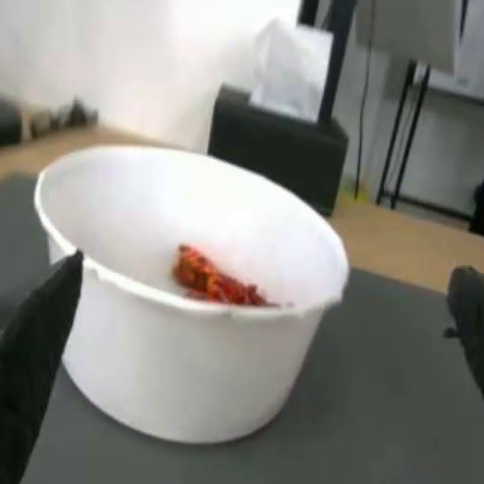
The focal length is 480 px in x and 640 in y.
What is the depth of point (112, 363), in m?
0.304
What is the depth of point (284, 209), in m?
0.425
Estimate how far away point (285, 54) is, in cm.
70.6
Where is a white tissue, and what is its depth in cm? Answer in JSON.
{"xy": [292, 51], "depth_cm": 70.4}
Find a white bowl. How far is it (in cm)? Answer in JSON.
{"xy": [187, 370], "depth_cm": 29.4}
